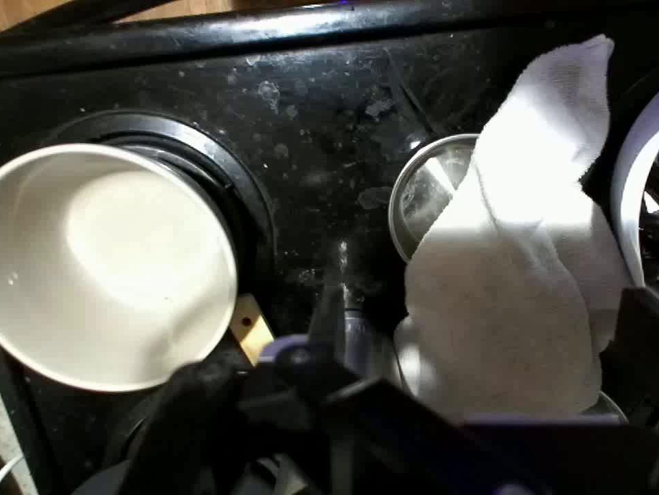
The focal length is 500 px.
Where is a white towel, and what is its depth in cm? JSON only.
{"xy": [505, 323], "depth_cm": 34.0}
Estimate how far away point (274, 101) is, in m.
0.365
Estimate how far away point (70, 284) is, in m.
0.363
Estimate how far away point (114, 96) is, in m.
0.358
